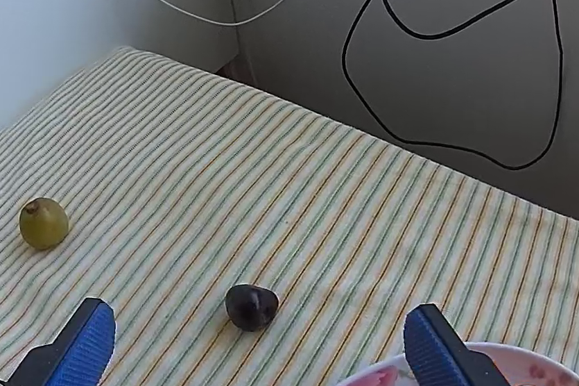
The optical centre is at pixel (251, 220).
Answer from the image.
Using a camera-centered coordinate system with x forward, y left, z up, where is the dark plum, in centimeters? Answer: [19.8, 0.1, -5.4]
